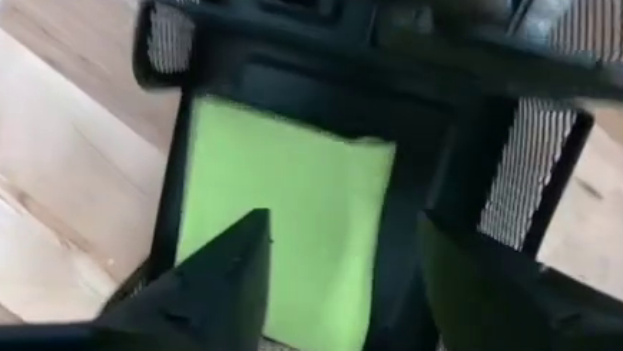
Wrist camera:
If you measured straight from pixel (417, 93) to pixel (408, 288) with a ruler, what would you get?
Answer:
6.8 cm
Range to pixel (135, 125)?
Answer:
16.0 cm
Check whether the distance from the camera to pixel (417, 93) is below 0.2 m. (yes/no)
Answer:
Yes
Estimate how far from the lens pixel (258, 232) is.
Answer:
9.2 cm
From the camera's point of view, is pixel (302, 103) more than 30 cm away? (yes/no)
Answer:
No
